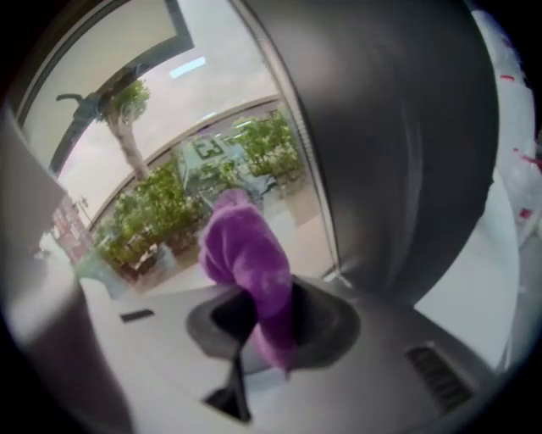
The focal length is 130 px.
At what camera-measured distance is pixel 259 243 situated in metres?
0.082

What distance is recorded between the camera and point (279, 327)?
0.075m

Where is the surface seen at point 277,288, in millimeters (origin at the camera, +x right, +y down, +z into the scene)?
(2, 48, 74)

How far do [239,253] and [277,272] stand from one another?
28 mm

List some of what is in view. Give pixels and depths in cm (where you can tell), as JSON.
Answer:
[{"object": "window glass", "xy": [169, 144]}, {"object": "purple cloth", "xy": [246, 254], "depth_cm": 7.9}]

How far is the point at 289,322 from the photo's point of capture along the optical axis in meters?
0.078

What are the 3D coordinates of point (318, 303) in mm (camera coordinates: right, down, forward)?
(26, 53, 63)

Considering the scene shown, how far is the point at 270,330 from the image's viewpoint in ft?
0.245

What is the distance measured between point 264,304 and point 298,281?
0.090 feet

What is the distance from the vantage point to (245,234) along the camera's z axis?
8.4cm

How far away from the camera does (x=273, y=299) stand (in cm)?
7.3

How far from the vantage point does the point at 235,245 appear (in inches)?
3.22

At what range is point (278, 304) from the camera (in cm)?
7.4

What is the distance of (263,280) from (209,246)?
0.155 ft
